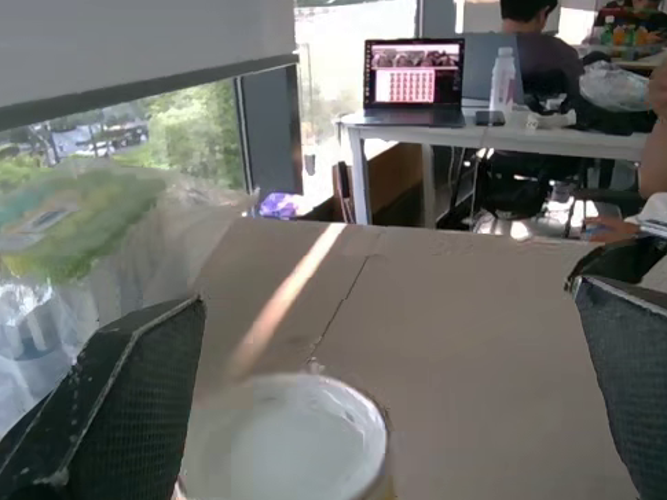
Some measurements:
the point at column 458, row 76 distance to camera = 155 centimetres
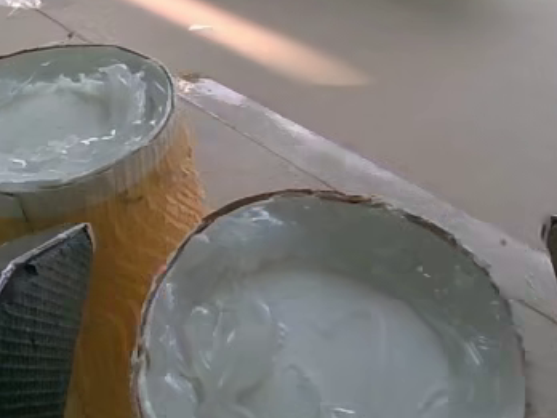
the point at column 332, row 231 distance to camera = 10 centimetres
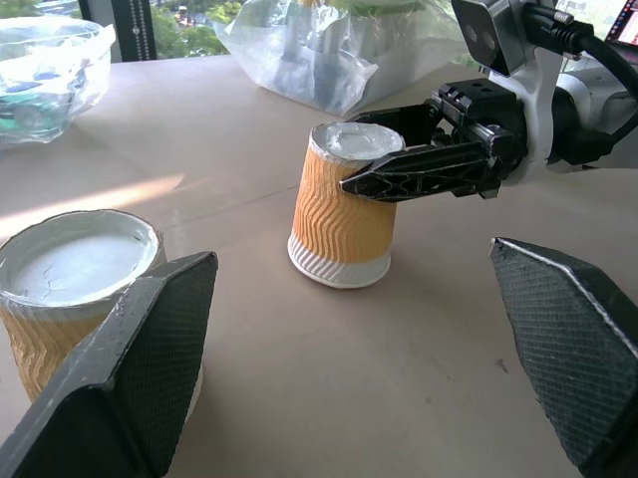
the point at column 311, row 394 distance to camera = 19 centimetres
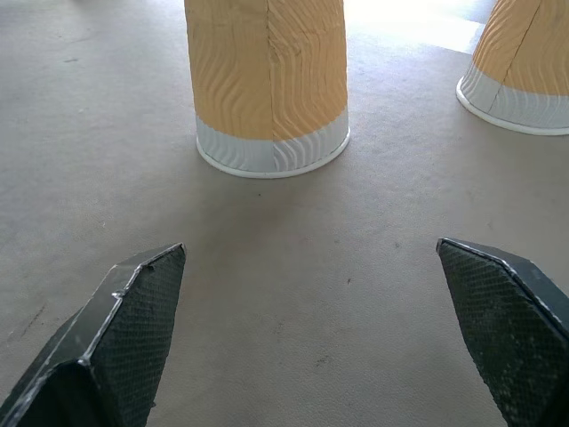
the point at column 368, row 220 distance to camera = 14 centimetres
